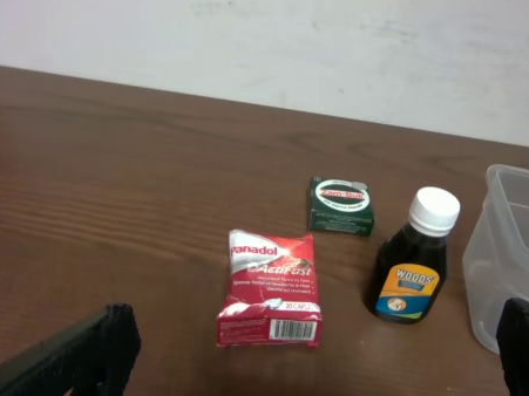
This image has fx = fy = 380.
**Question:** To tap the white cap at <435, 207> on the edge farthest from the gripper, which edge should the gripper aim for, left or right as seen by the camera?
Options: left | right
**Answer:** right

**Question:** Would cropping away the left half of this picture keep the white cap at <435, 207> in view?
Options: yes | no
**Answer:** yes

